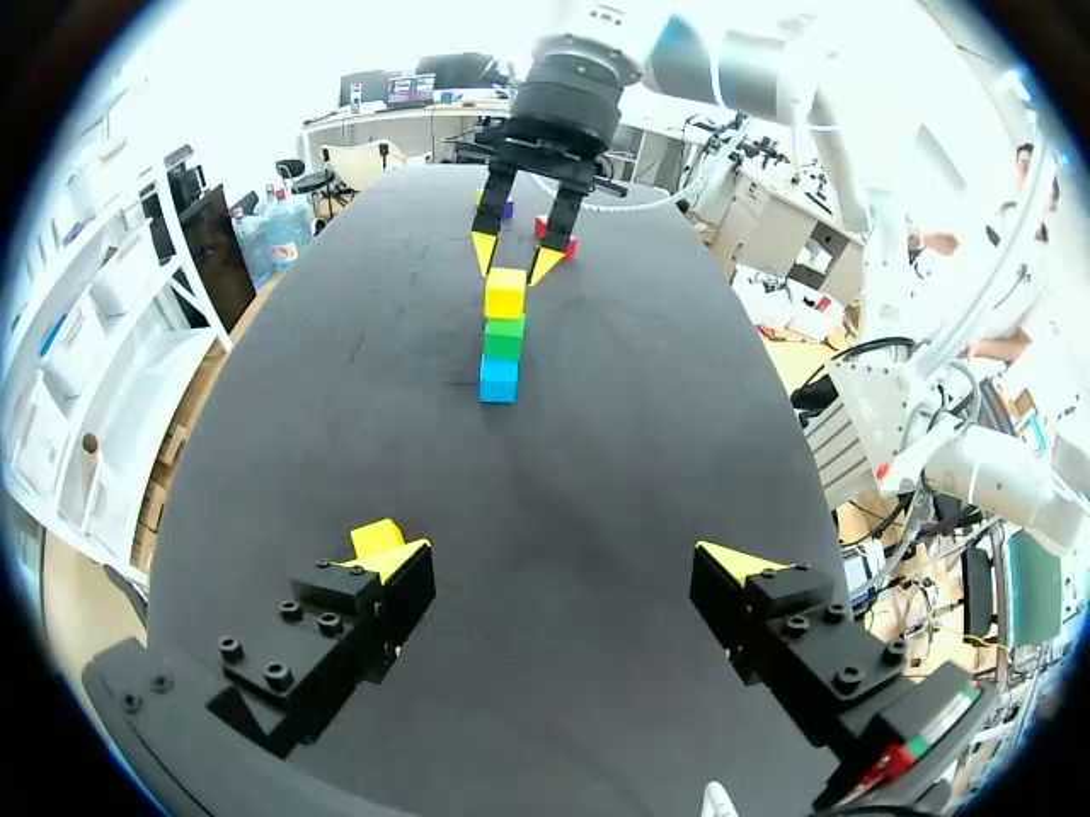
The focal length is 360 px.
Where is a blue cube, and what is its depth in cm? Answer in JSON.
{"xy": [498, 373], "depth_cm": 28.9}
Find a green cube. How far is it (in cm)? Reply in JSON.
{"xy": [504, 336], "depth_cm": 27.7}
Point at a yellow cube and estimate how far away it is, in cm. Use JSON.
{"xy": [504, 288], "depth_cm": 26.4}
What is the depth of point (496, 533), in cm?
24.6
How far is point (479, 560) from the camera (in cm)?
23.2
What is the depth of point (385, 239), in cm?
44.3
